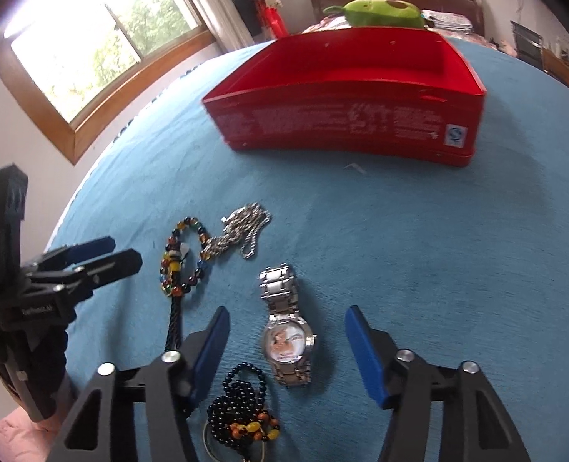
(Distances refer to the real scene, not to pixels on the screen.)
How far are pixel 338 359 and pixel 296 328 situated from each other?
0.095ft

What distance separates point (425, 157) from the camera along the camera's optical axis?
15.3cm

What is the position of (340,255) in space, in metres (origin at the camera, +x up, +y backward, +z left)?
(-0.015, -0.140, -0.034)

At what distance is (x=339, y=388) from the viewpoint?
0.10m

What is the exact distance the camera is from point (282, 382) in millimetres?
107

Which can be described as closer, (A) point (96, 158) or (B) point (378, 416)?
(B) point (378, 416)

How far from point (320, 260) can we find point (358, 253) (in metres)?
0.02

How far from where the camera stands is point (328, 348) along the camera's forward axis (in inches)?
4.48

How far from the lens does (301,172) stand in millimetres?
187

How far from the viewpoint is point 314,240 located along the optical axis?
0.15 m

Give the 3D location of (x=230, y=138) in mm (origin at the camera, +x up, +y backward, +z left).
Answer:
(94, -221, 54)

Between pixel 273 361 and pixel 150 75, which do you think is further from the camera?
pixel 150 75

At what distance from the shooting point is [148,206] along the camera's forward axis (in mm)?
242

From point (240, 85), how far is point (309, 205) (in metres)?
0.18

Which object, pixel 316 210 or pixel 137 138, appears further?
pixel 137 138

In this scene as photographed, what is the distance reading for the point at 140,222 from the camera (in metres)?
0.23

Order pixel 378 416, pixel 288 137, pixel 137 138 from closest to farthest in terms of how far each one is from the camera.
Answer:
pixel 378 416
pixel 288 137
pixel 137 138

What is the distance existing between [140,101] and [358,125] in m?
1.54

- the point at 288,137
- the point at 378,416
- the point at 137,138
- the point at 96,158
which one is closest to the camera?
the point at 378,416

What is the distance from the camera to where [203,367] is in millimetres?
70

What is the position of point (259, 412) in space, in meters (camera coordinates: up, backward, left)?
(-0.098, -0.100, 0.014)

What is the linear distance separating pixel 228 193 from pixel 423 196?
0.16m

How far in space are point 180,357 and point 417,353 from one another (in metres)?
0.11
